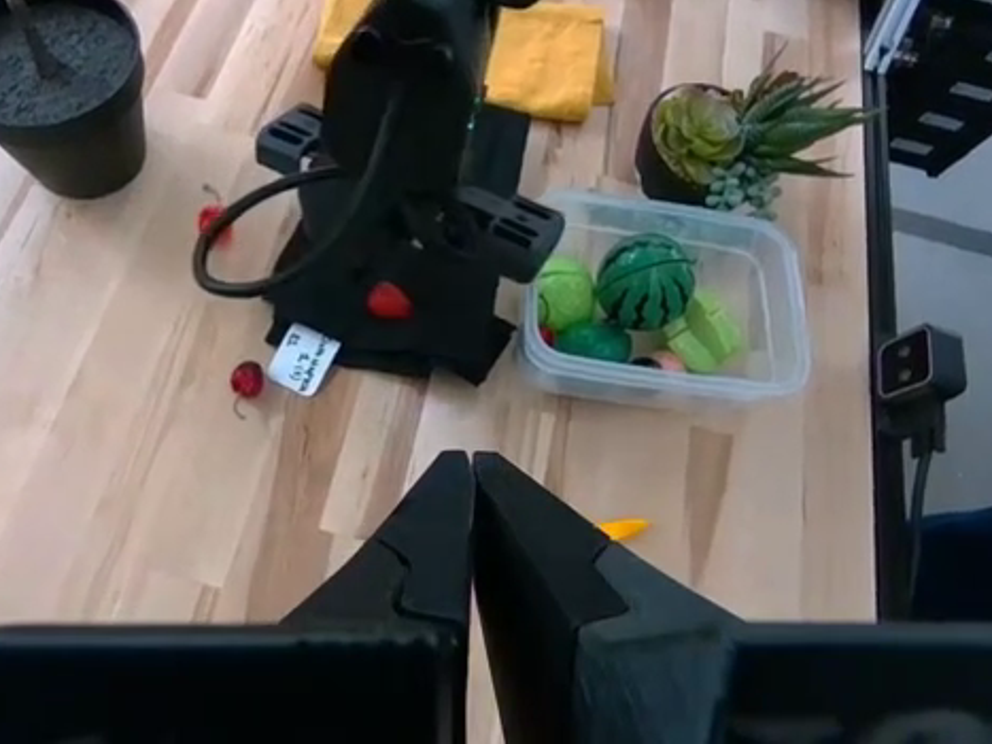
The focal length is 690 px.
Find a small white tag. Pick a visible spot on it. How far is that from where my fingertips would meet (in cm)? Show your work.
Where the fingertips would meet: at (482, 487), depth ≈ 11.0 cm
Small white tag: at (298, 368), depth ≈ 45.8 cm
Forward = object depth - fingertip depth = 45.8 - 11.0 = 34.8 cm
Right of the fingertips ≈ -9.0 cm
Down from the fingertips ≈ -1.8 cm
Straight-line distance = √(forward² + right² + down²) = √(34.8² + (-9.0)² + (-1.8)²) = 36.0 cm
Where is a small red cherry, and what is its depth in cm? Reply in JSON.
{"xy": [387, 300], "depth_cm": 46.9}
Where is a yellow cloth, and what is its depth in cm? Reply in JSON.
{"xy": [549, 81], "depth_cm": 56.5}
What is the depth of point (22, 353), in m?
0.443
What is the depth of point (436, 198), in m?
0.324
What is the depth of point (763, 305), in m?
0.456
